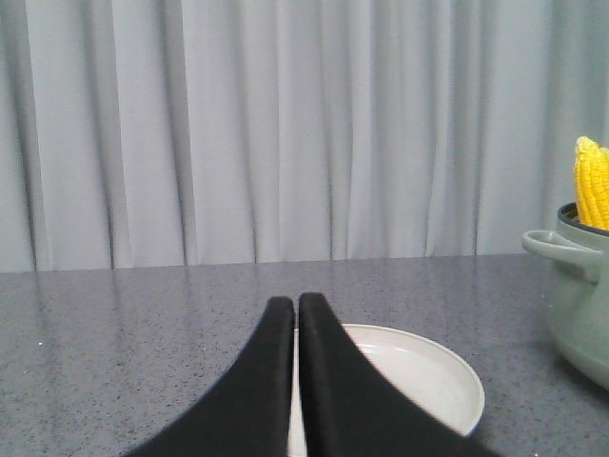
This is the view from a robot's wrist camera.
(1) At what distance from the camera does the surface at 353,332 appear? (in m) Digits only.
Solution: 0.462
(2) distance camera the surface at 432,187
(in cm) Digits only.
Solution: 78.2
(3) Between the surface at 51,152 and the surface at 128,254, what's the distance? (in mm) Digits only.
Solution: 206
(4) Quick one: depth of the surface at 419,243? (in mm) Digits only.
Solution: 803
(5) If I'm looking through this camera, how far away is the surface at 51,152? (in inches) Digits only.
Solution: 30.6
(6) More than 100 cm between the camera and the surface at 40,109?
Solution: No.
